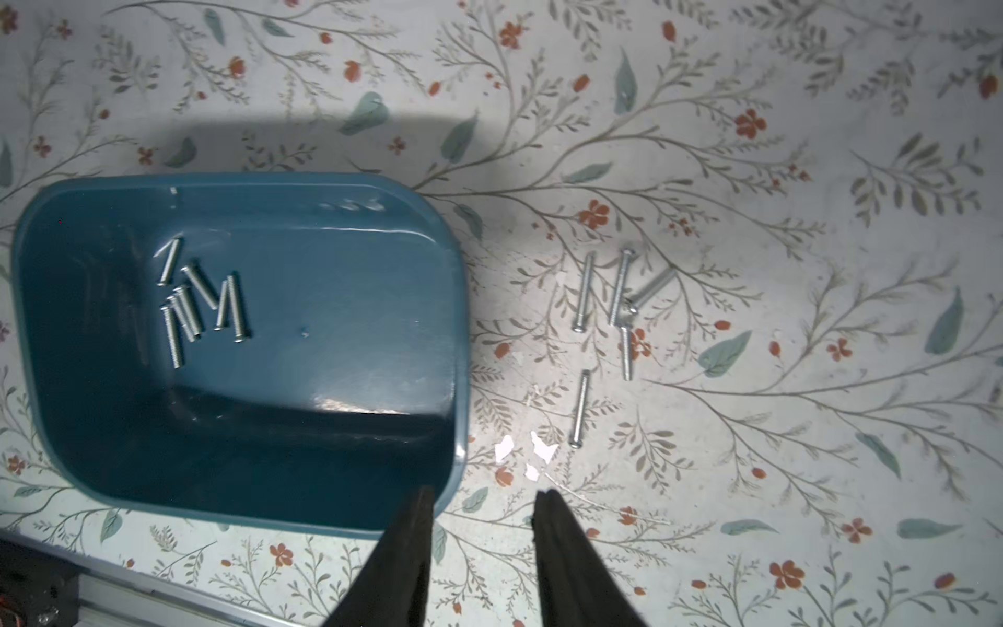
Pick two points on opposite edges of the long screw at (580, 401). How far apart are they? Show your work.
True size ≈ 4.6 cm
Opposite edges: (575, 447), (584, 370)
Size in pixels = sqrt((584 - 575)^2 + (447 - 370)^2) = 78 px
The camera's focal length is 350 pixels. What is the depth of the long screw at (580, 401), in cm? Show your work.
Distance = focal length * true size / size in pixels = 350 * 4.6 / 78 = 20.6 cm
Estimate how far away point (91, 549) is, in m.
0.289
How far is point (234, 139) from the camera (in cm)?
23.0
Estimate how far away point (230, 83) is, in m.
0.226
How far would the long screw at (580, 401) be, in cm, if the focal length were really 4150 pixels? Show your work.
Distance = focal length * true size / size in pixels = 4150 * 4.6 / 78 = 244.7 cm
